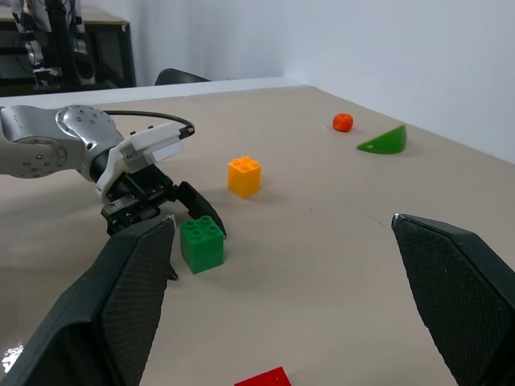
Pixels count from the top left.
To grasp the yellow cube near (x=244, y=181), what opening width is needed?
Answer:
Around 3.9 cm across.
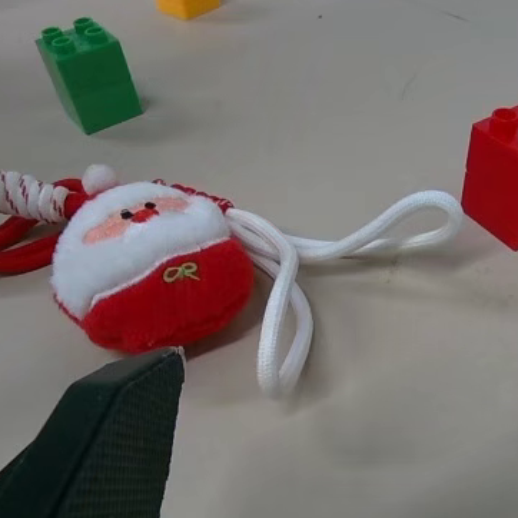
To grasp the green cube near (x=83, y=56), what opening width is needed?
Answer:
Around 3.6 cm across.
